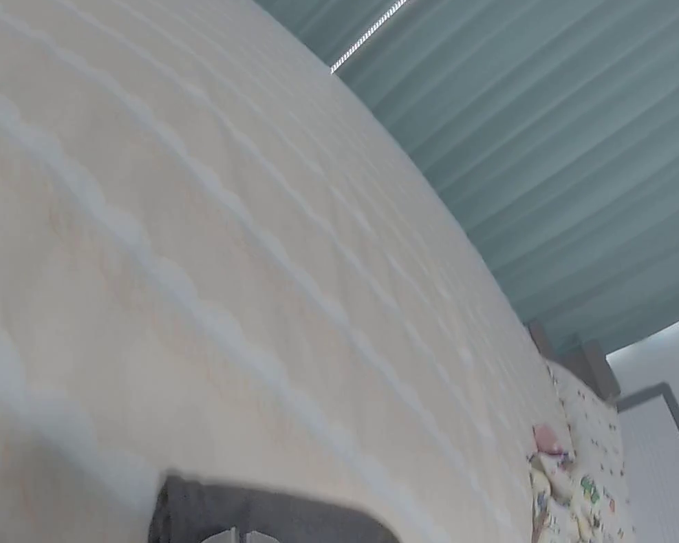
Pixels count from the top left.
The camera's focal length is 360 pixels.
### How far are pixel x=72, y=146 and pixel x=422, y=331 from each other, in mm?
306 millimeters

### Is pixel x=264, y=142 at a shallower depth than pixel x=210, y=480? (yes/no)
No

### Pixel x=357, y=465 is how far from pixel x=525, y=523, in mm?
347 millimeters

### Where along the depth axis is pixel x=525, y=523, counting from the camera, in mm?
353 millimeters

